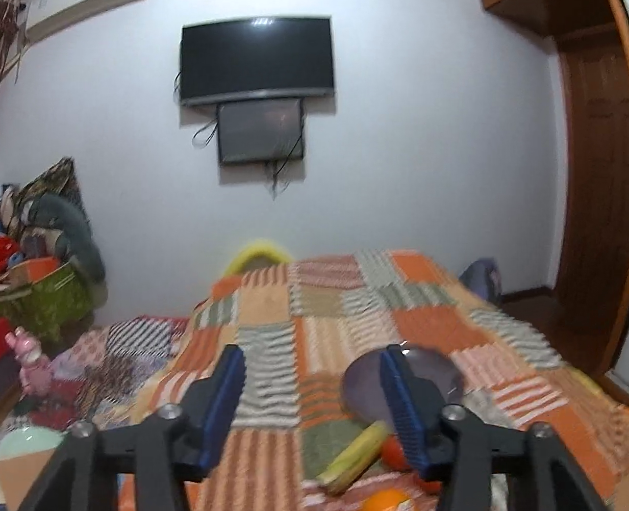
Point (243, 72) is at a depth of 4.1 feet.
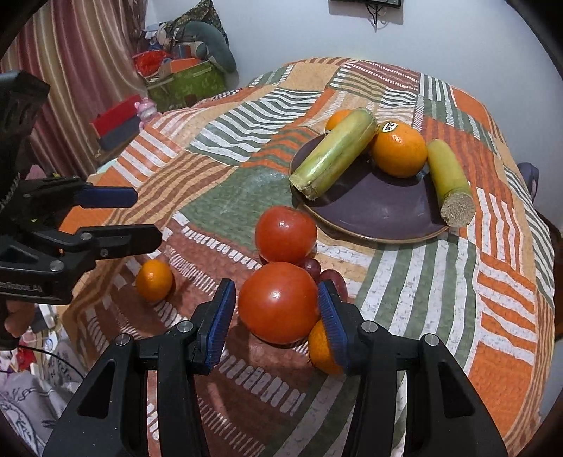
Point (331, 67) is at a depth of 1.3 feet.
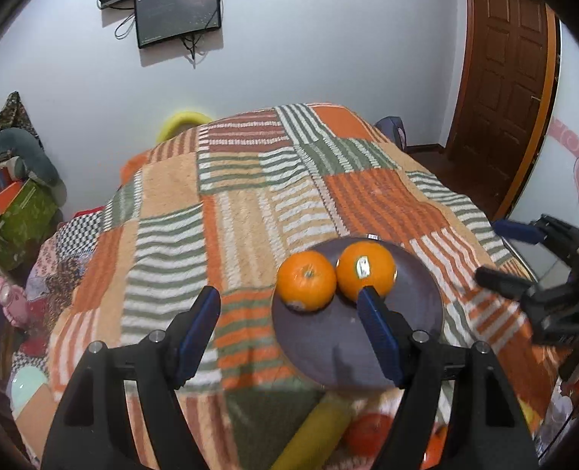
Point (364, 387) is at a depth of 0.6 feet.
